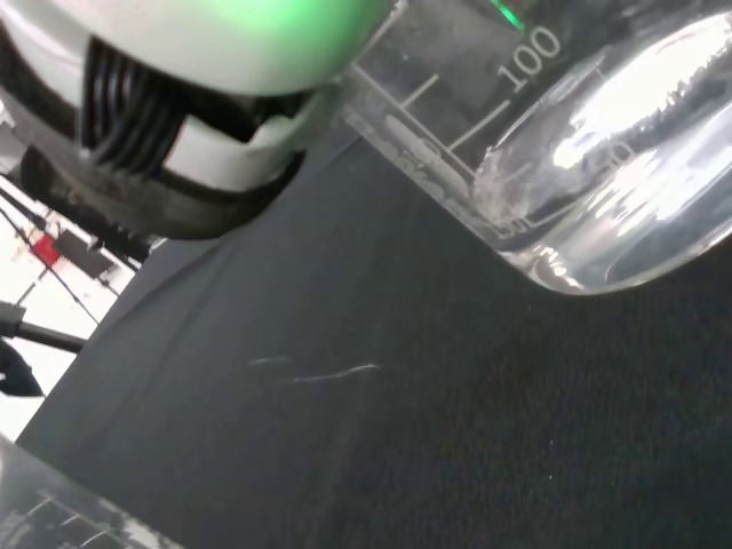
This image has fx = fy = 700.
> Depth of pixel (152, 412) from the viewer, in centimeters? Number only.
41.3
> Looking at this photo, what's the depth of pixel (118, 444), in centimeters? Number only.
41.7
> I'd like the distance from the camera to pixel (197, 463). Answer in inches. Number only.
12.6
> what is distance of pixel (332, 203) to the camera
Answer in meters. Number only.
0.454
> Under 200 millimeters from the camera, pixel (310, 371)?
no
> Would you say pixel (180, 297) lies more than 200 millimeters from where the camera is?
yes
